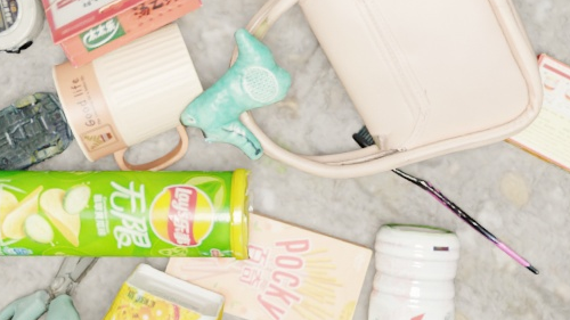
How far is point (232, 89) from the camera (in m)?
0.789
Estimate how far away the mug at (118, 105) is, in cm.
84.7
